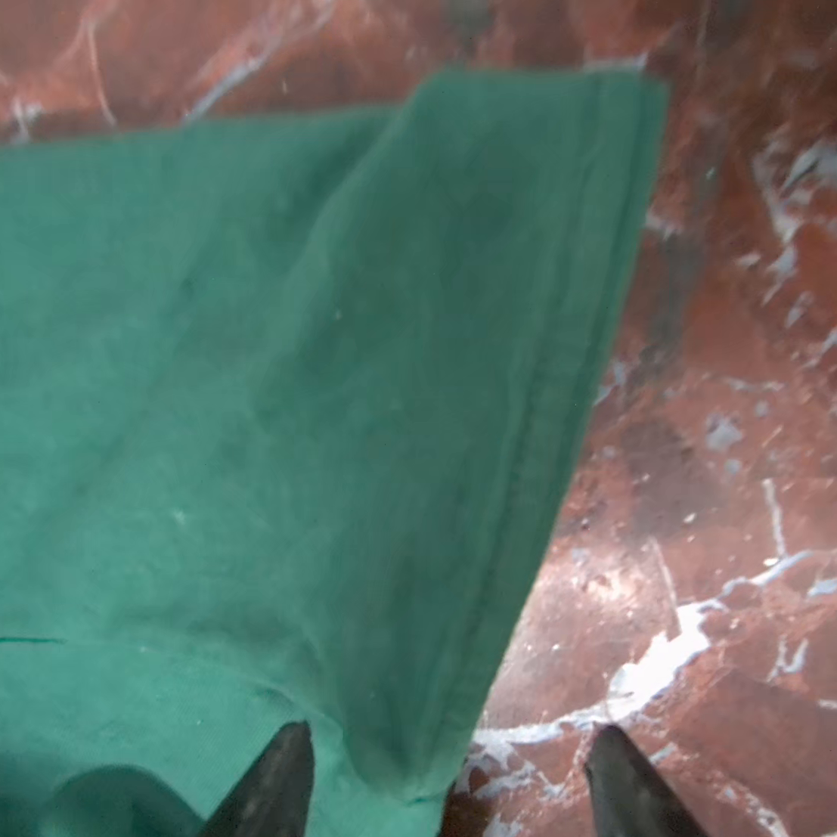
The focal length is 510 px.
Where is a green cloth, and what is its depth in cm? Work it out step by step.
Position in the image: (163, 398)
Endpoints: (199, 124), (201, 812)
Apparent size = sqrt((201 - 199)^2 + (812 - 124)^2) = 688 px
True size ≈ 15.6 cm
Depth = focal length * true size / apparent size = 510 * 15.6 / 688 = 11.6 cm
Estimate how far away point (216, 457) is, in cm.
11.2
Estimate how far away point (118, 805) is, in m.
0.130
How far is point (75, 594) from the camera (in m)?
0.119
